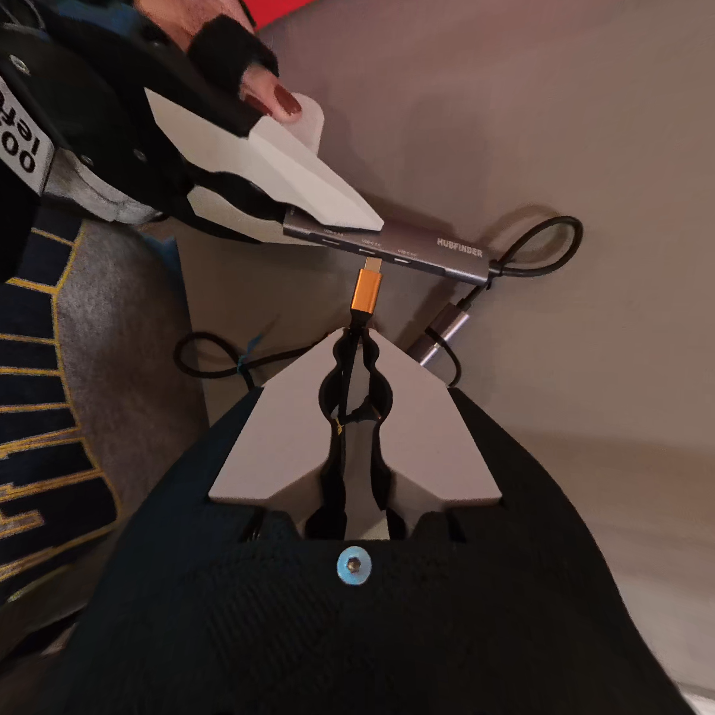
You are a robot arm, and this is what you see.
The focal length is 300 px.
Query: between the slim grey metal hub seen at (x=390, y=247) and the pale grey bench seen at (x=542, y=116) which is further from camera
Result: The pale grey bench
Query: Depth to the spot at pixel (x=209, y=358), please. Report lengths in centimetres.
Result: 21.4 centimetres
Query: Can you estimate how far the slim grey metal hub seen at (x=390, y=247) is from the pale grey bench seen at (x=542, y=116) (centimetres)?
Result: 12.5 centimetres
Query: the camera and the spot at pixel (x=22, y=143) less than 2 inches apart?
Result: No
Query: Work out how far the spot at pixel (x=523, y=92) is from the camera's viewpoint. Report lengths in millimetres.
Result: 172 millimetres
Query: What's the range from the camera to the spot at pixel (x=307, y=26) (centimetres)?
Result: 20.1 centimetres
